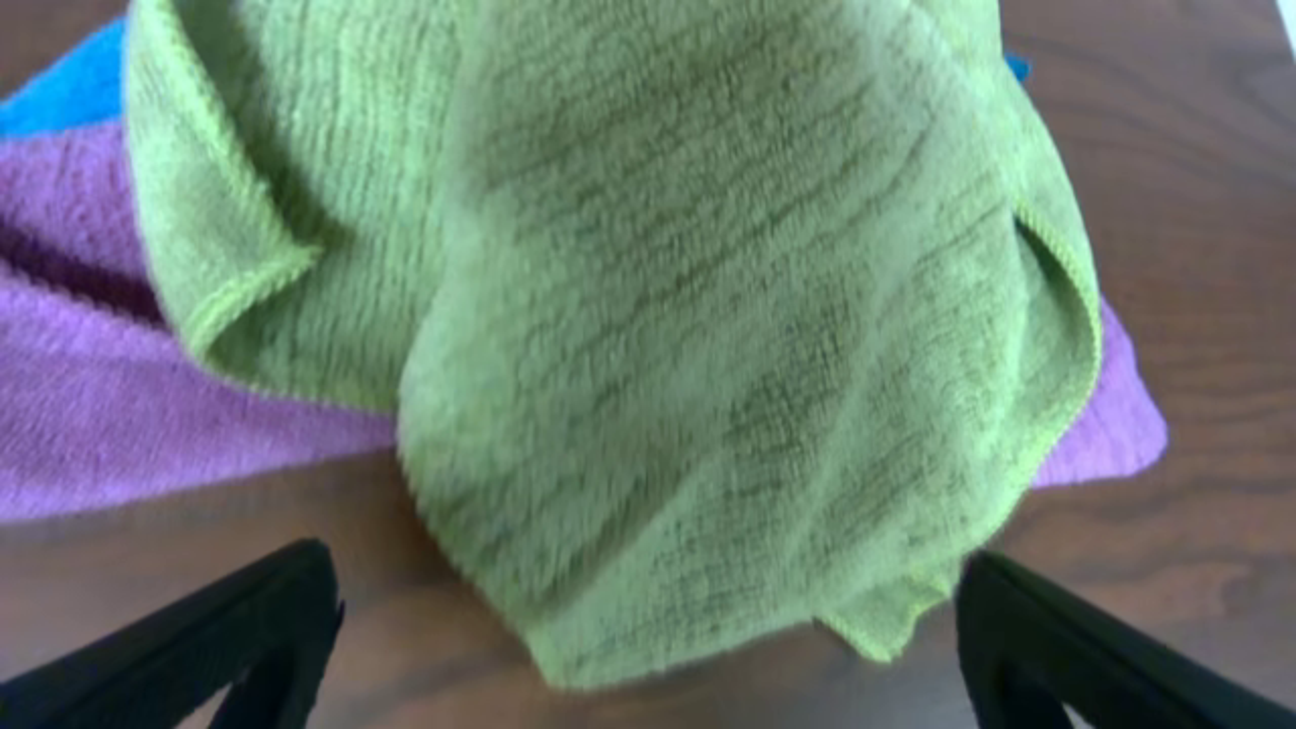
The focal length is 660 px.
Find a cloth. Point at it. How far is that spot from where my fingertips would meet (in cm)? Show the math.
Where the fingertips would meet: pixel (640, 603), depth ~ 9.5 cm
Cloth: pixel (709, 304), depth ~ 11.1 cm
Ahead = object depth - fingertip depth = 11.1 - 9.5 = 1.6 cm
Right of the fingertips ~ 1.2 cm
Down from the fingertips ~ -4.4 cm
Total distance = sqrt(ahead**2 + right**2 + down**2) = sqrt(1.6**2 + 1.2**2 + (-4.4)**2) = 4.8 cm
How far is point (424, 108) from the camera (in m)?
0.107
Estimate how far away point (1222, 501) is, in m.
0.258
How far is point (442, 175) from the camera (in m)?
0.108
